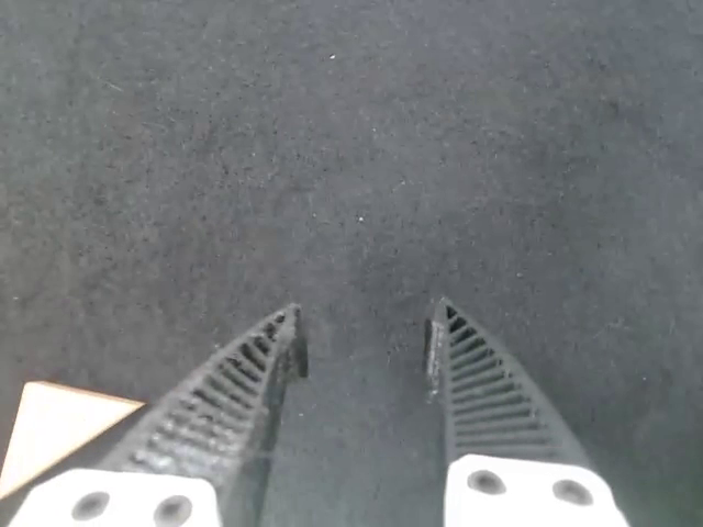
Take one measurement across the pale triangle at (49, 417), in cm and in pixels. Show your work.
Actual size ≈ 2.6 cm
Opposite edges: (26, 383), (72, 451)
Size in pixels = √((72 − 26)² + (451 − 383)²) = 82 px
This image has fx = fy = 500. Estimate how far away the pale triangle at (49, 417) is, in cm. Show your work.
Depth = focal length × actual size ÷ size in pixels = 500 × 2.6 ÷ 82 = 15.9 cm
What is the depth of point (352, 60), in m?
0.185
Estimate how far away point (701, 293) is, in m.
0.165
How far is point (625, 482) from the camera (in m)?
0.155
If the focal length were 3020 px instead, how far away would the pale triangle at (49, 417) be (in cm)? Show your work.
Depth = focal length × actual size ÷ size in pixels = 3020 × 2.6 ÷ 82 = 95.8 cm
